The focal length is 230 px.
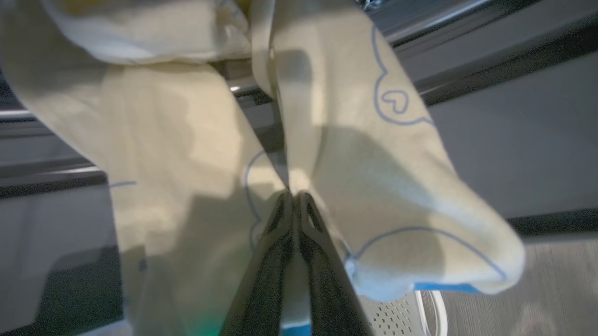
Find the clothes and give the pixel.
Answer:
[373,178]

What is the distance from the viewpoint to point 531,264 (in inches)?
17.69
